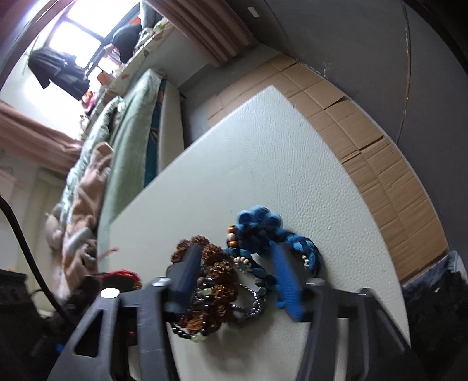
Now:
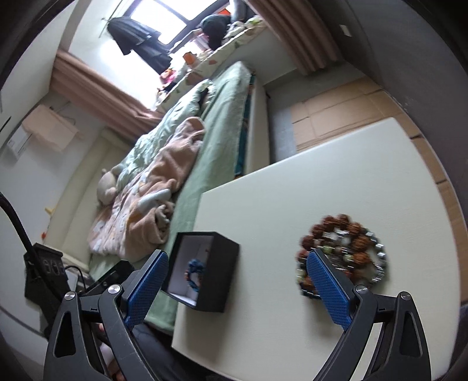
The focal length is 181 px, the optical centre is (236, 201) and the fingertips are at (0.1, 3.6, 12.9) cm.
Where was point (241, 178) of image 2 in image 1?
[139, 198]
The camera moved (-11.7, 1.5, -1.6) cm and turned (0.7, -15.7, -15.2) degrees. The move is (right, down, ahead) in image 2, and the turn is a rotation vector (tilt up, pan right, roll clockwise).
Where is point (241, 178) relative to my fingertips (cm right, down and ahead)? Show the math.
In image 1: (139, 198)
Lens distortion: too large to triangulate
Depth ≈ 36.3 cm
Right of the camera = (x − centre x) × depth ÷ focal length = (241 − 236) × 36.3 ÷ 181 = 1.0 cm
Down from the camera = (y − centre y) × depth ÷ focal length = (178 − 201) × 36.3 ÷ 181 = -4.6 cm
Offset = (right, down, depth) − fingertips = (1.0, -4.6, 36.3) − (0.1, 3.6, 12.9) = (0.9, -8.2, 23.4) cm
Would the fingertips close on that exact spot? no
